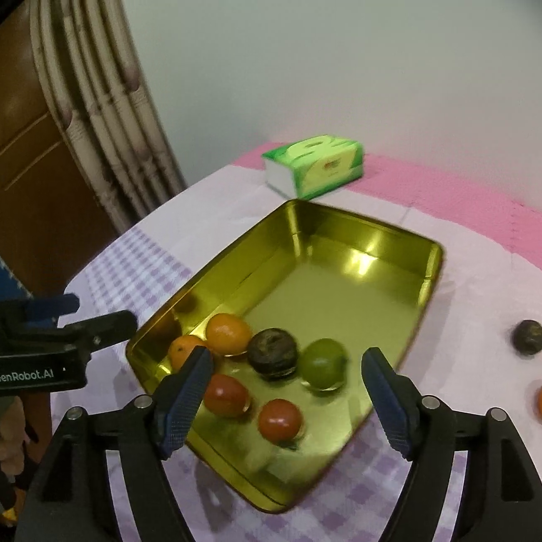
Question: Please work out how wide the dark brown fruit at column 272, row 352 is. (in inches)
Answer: 1.6 inches.

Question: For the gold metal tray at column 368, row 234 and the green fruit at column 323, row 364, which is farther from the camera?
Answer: The gold metal tray.

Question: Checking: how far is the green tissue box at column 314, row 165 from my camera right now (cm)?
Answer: 32.8 centimetres.

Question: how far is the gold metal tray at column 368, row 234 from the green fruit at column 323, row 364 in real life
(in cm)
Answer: 14.2 centimetres.

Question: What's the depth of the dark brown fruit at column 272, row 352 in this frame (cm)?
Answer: 18.4 centimetres.

